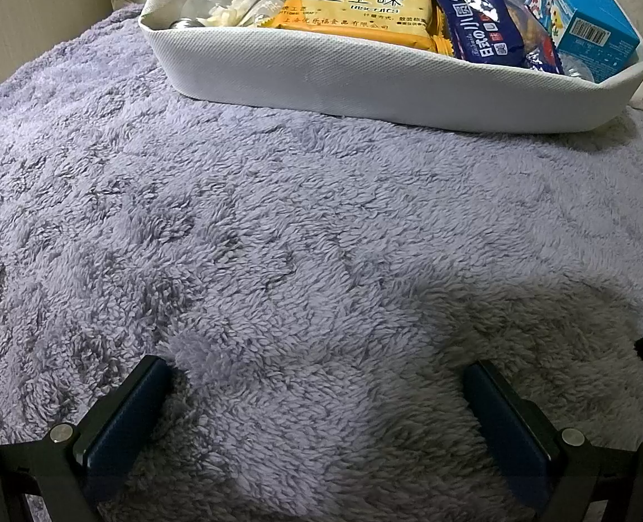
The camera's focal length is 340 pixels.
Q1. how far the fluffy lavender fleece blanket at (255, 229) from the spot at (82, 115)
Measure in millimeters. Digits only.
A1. 196

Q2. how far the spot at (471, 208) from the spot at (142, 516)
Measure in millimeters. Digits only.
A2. 169

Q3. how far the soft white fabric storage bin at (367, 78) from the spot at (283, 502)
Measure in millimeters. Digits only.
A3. 172

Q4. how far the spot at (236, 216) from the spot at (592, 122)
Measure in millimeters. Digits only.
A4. 211

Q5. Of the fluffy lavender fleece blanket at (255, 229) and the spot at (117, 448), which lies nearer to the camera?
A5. spot at (117, 448)

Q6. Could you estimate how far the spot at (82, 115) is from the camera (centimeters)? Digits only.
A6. 19.9

